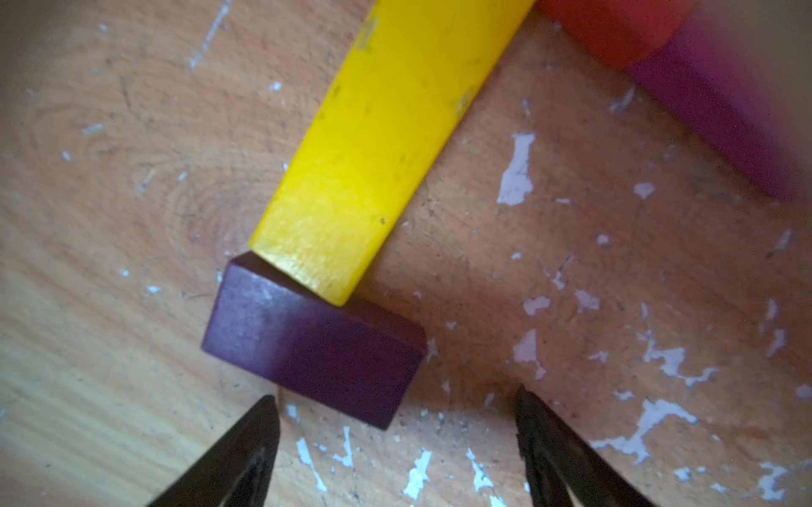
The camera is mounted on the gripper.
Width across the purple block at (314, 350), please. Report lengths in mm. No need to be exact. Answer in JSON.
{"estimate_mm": 28}
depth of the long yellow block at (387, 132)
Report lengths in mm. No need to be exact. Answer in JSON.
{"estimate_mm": 70}
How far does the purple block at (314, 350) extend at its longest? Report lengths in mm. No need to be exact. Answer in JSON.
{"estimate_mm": 59}
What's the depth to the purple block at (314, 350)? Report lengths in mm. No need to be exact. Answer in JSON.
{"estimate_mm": 82}
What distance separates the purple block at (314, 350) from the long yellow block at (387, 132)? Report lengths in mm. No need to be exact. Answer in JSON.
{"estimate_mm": 59}
